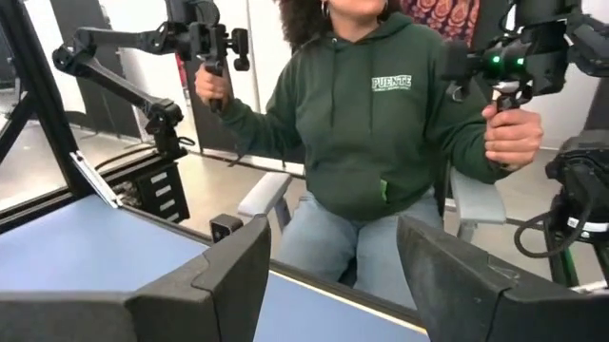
The real-world distance between the spot at pixel (52, 15) and the spot at pixel (469, 33) is approximately 391.5 cm.
Along the camera's viewing axis, the spot at pixel (542, 47) is 37.7 cm out.
Of the spot at pixel (469, 33) and the spot at pixel (52, 15), the more distant from the viewpoint is the spot at pixel (52, 15).
From the viewpoint of this photo, the spot at pixel (333, 241) is 77.3 cm away.
